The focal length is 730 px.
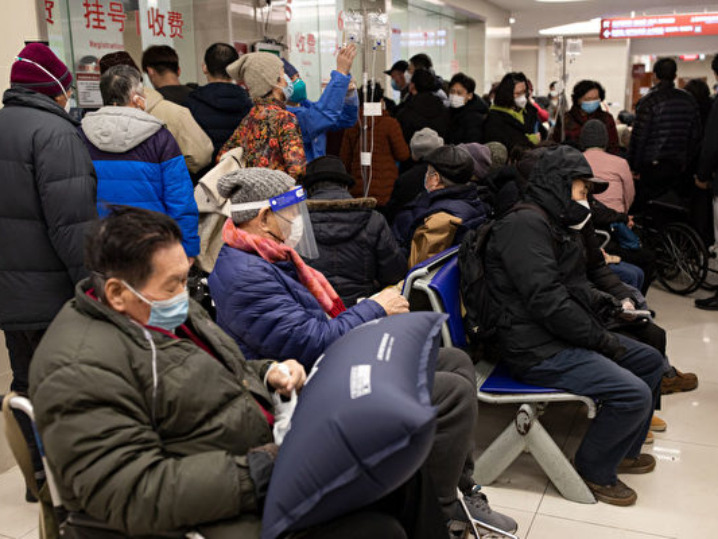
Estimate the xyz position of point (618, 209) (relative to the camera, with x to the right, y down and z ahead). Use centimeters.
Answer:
(172, -40, 483)

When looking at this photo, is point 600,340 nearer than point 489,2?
Yes

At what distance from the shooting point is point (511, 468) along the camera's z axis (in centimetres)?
312

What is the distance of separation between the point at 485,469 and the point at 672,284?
386cm

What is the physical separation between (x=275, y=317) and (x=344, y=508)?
88 cm

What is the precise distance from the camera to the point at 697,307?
5.57m

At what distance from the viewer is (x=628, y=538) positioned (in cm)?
260

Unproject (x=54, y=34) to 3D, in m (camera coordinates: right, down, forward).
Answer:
(-1.50, -1.16, 3.66)

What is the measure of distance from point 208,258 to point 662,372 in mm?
2227

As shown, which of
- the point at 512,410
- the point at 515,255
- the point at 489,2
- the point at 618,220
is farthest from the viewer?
the point at 489,2

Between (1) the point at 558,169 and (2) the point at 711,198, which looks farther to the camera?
(2) the point at 711,198

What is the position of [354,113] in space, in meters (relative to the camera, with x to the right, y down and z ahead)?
(-0.02, -0.94, 4.46)

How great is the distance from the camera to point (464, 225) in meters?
3.61

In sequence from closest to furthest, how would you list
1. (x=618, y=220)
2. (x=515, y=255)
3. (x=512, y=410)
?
(x=515, y=255)
(x=512, y=410)
(x=618, y=220)

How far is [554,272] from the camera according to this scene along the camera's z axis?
2746 mm

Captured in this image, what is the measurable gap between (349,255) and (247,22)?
312cm

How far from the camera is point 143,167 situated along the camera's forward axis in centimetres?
311

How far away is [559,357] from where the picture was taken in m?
2.82

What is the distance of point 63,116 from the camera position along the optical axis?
273cm

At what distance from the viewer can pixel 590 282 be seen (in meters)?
3.60

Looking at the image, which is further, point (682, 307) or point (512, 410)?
point (682, 307)

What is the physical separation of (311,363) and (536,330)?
96cm

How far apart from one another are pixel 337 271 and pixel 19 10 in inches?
68.5
